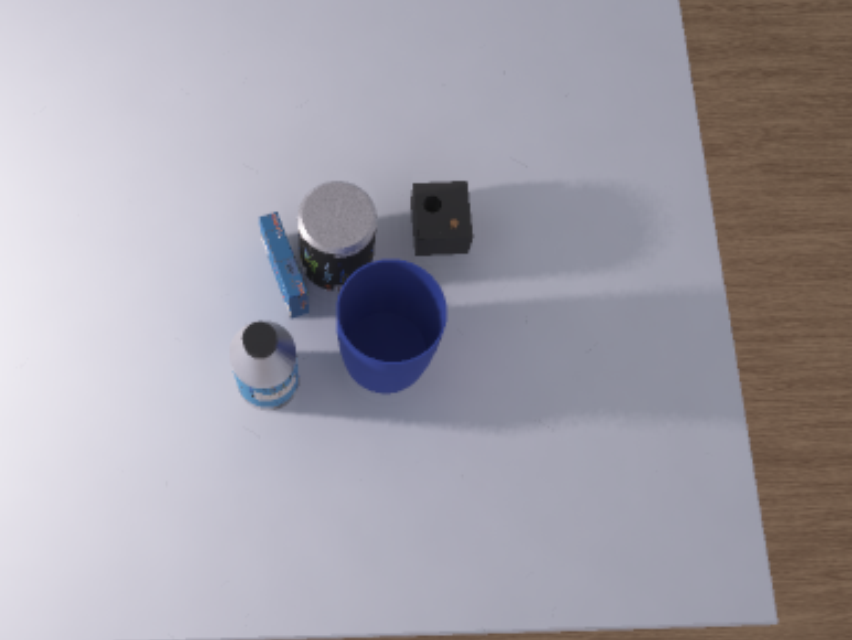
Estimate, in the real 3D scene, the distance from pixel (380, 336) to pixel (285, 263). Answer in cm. roughly 12.2 cm
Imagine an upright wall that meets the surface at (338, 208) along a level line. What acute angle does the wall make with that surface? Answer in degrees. roughly 90°
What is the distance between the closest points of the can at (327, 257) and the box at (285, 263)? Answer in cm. roughly 0.9 cm
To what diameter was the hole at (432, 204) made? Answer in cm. roughly 1.8 cm
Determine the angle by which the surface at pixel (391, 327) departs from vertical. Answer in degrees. roughly 89°
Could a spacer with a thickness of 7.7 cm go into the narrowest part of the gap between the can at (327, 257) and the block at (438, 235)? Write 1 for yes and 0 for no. 0
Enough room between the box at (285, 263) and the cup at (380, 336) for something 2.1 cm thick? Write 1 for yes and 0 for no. 1
